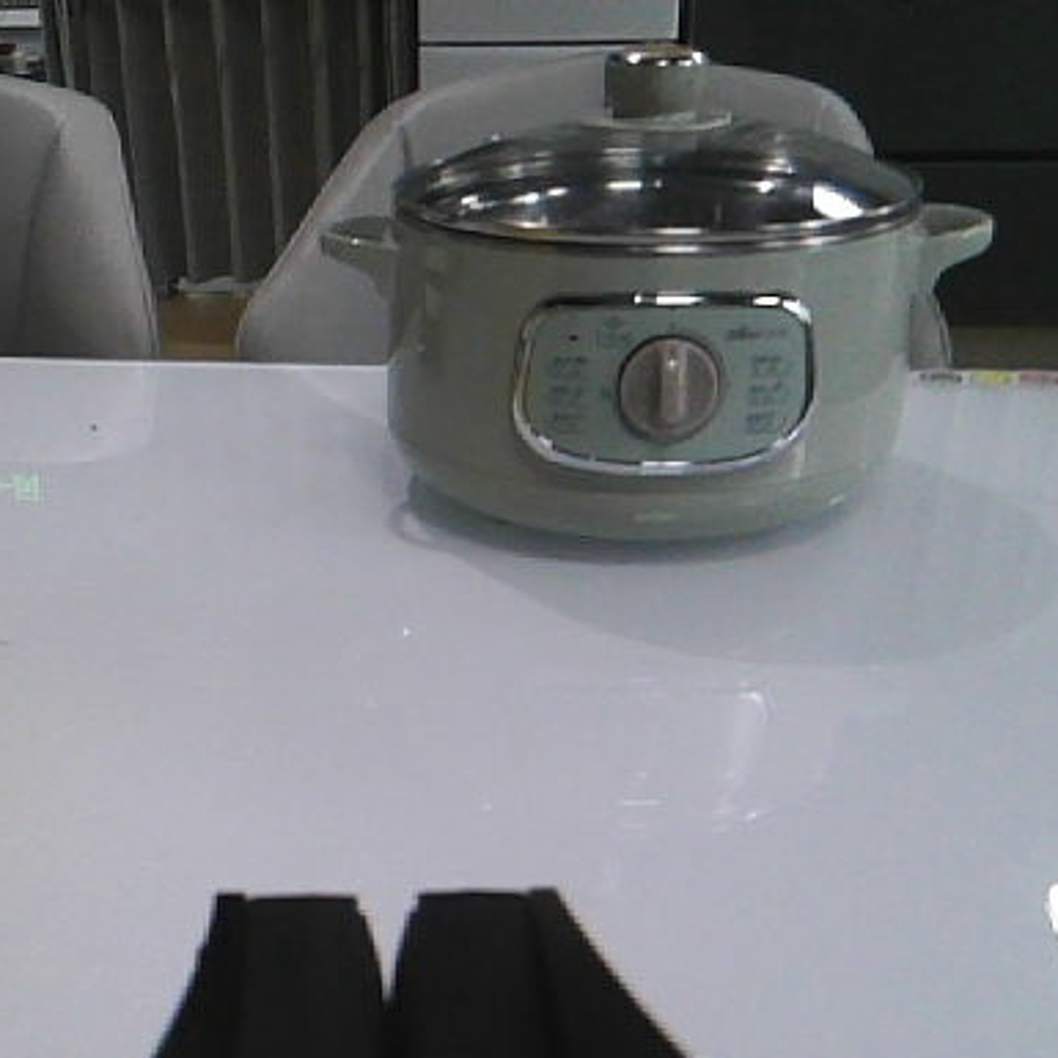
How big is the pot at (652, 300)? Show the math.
Real span ≈ 25.8 cm
Opposite edges: (401, 178), (888, 450)
Apparent span = √((888 - 401)² + (450 - 178)²) = 558 px
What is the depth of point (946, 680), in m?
0.509
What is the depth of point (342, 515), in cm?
66.0
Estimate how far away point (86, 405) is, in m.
0.817
